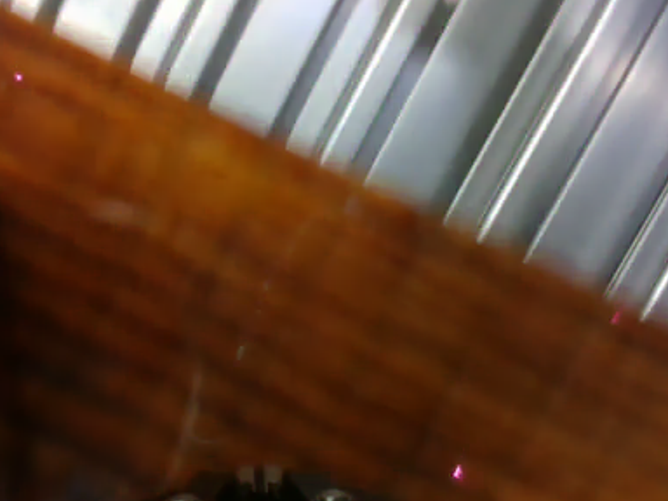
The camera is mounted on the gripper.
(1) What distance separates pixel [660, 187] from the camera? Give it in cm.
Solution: ~35.7 cm
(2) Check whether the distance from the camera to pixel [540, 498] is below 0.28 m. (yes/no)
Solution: no
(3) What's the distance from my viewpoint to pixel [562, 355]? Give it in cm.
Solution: ~36.1 cm
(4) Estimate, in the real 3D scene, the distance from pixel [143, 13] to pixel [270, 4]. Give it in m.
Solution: ~0.057 m
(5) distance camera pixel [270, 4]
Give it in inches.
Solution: ~13.8 in
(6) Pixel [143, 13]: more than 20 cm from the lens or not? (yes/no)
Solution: yes
